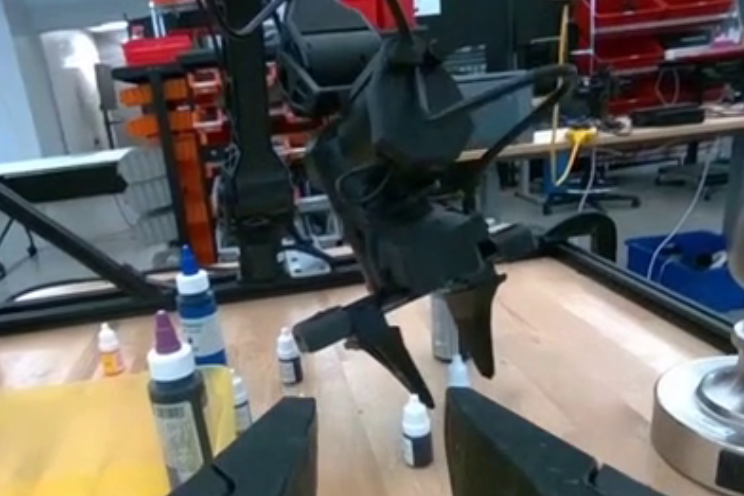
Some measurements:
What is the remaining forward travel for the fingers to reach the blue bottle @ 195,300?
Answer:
Still 41.2 centimeters.
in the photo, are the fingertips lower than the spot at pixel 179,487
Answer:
No.
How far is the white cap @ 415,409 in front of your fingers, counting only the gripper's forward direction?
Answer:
Around 24.5 centimeters forward.
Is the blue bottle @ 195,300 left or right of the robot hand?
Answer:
Left!
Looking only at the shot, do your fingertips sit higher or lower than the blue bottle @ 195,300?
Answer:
In the shot, the fingertips appear lower than the blue bottle @ 195,300.
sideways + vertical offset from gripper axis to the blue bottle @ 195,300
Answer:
Go 12.5 centimeters left and 12.9 centimeters down.
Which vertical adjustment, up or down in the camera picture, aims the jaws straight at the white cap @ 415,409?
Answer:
In the picture, down.
